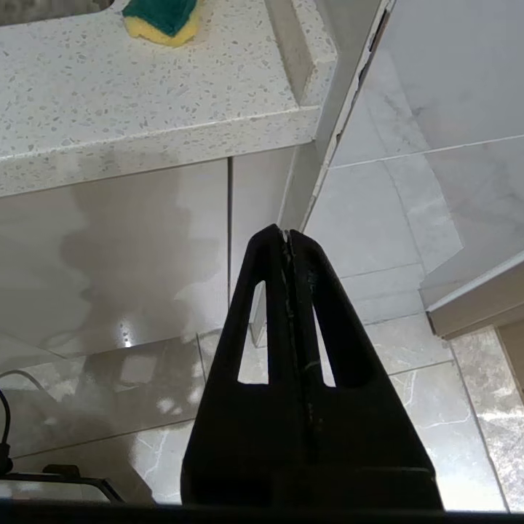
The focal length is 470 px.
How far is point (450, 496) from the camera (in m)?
0.944
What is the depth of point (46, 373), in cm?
98.8
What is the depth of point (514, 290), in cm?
72.3
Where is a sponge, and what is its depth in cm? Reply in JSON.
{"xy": [171, 24], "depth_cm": 27.4}
